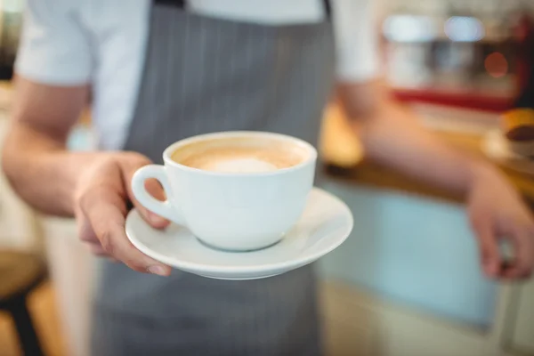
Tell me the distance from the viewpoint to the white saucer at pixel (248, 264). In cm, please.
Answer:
Approximately 48cm
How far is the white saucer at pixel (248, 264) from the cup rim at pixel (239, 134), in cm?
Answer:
Approximately 11cm
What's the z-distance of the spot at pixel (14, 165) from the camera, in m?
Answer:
Approximately 0.61m
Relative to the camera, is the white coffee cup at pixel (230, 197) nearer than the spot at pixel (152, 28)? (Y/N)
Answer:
Y
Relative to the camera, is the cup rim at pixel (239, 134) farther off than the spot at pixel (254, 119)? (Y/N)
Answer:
N
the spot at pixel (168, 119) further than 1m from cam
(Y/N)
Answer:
N
